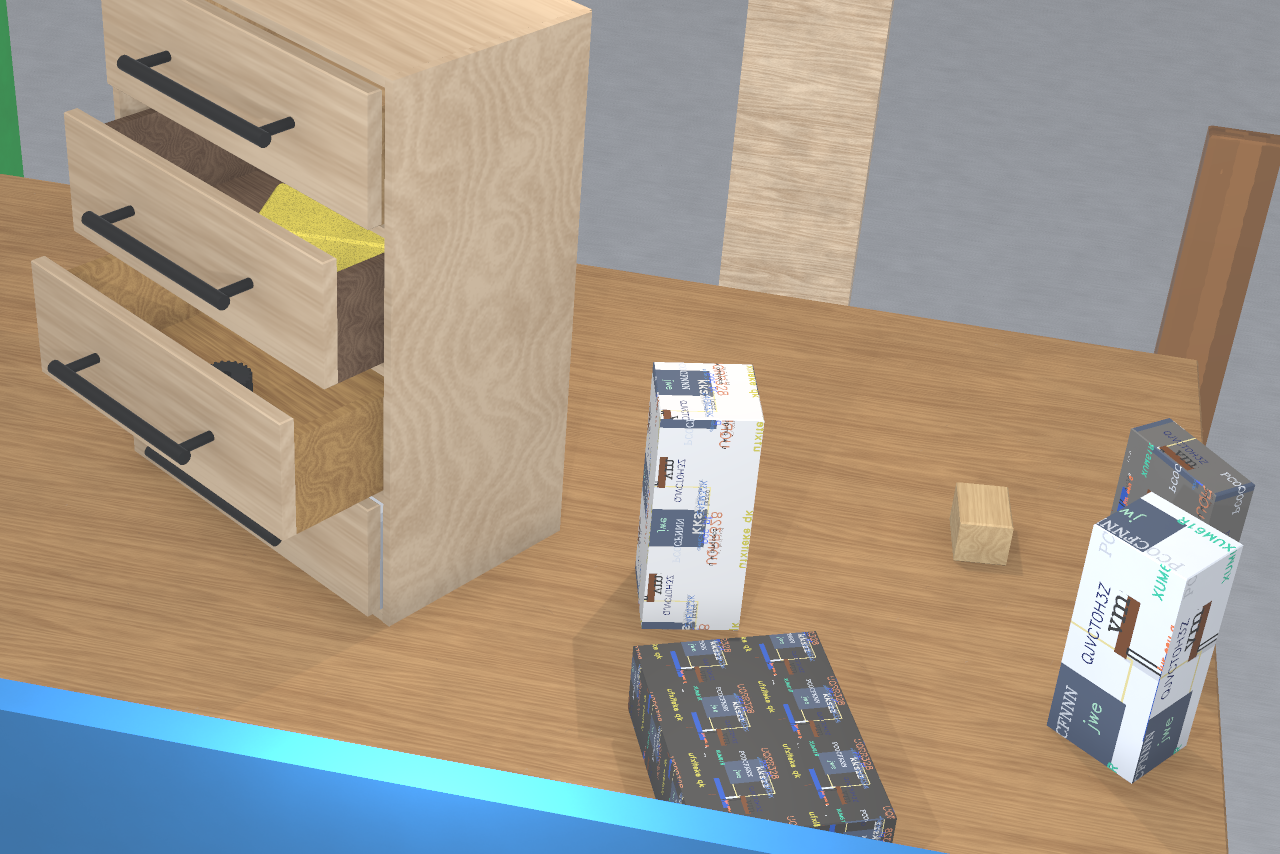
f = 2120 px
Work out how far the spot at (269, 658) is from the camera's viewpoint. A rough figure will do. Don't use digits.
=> One hundred fifty-four centimetres.
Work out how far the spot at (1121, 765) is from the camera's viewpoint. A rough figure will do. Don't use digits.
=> One hundred forty-nine centimetres.
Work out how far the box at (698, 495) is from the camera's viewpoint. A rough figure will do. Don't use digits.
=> One hundred fifty-three centimetres.
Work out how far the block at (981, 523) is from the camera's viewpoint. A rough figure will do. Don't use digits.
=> One hundred sixty-seven centimetres.
